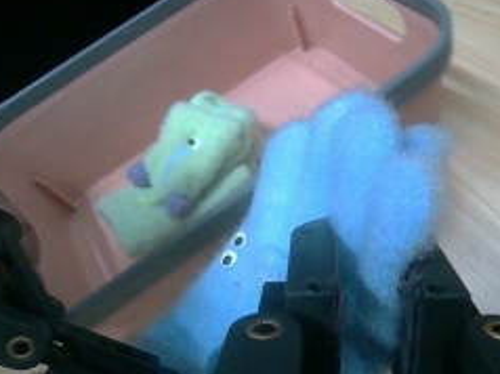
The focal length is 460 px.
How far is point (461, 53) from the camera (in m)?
0.34
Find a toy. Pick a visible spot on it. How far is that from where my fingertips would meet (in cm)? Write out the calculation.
Where the fingertips would meet: at (348, 265), depth ~ 11.2 cm
Toy: at (194, 171), depth ~ 27.5 cm
Forward = object depth - fingertip depth = 27.5 - 11.2 = 16.3 cm
Right of the fingertips ~ -8.0 cm
Down from the fingertips ~ -4.7 cm
Total distance = sqrt(forward**2 + right**2 + down**2) = sqrt(16.3**2 + (-8.0)**2 + (-4.7)**2) = 18.8 cm
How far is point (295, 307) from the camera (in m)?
0.07
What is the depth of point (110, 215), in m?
0.29
